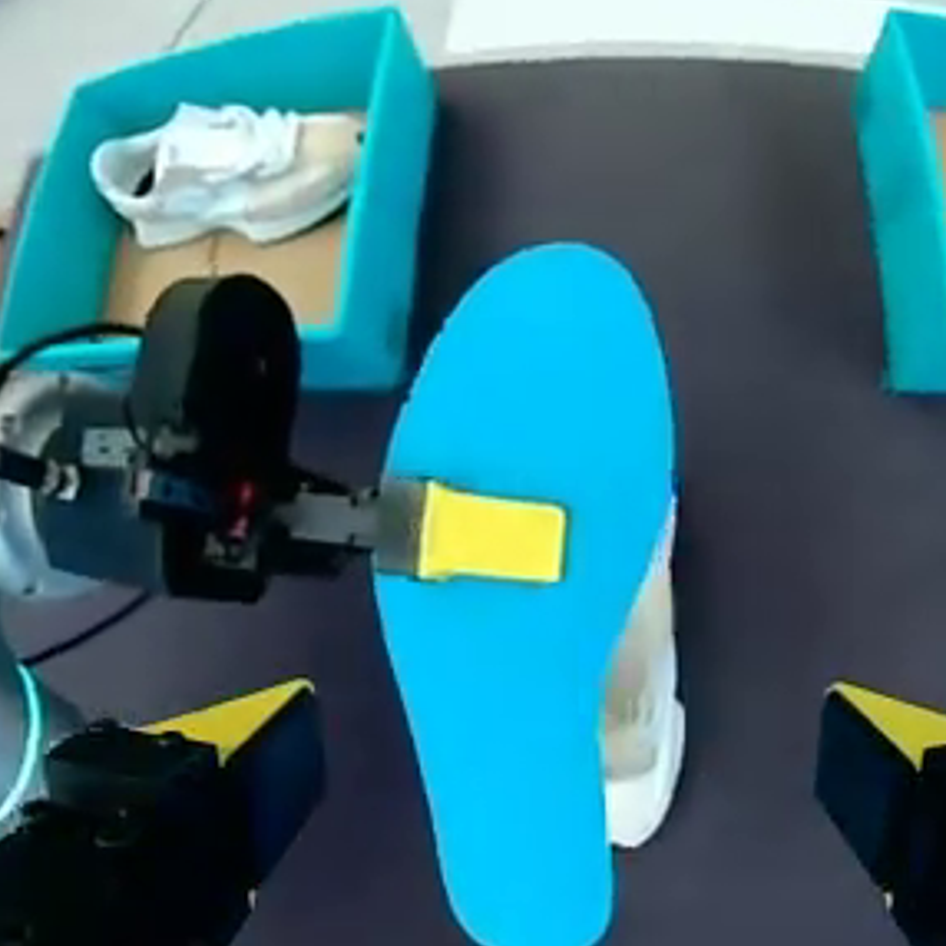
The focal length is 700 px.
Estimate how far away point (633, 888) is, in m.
0.49
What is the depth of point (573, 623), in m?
0.20
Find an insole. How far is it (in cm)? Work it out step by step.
Pixel: (537, 398)
Edge pixels: (377, 578), (626, 614)
Apparent span = sqrt((626 - 377)^2 + (614 - 578)^2) = 252 px
True span: about 7.5 cm
Depth = focal length * true span / apparent span = 700 * 7.5 / 252 = 20.8 cm
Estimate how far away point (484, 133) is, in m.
0.60
